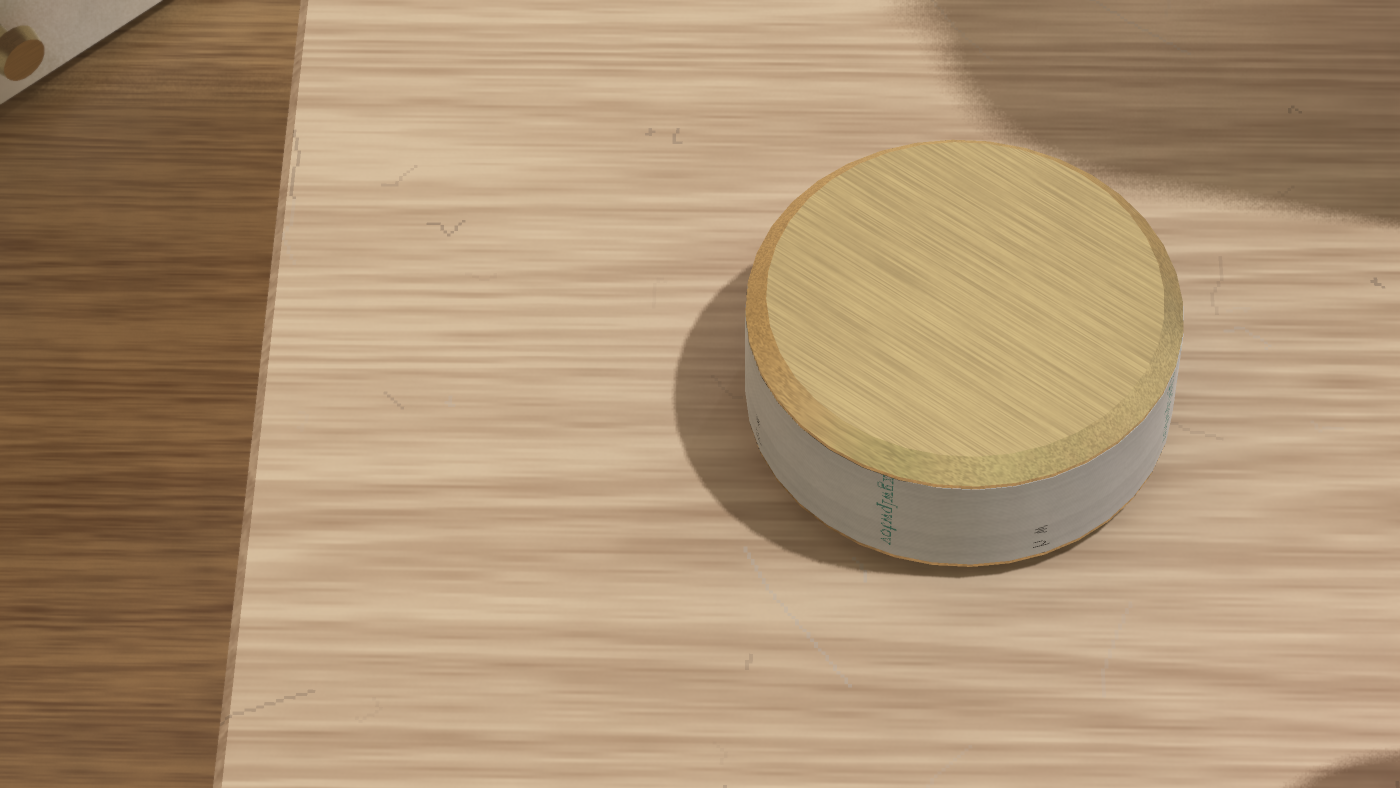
depth of pixel (396, 194) (millimeters): 831
depth of the can at (962, 352) (millimeters): 761
depth of pixel (814, 262) (millimeters): 775
depth of pixel (56, 555) (millimeters): 1817
depth of pixel (0, 453) (millimeters): 1852
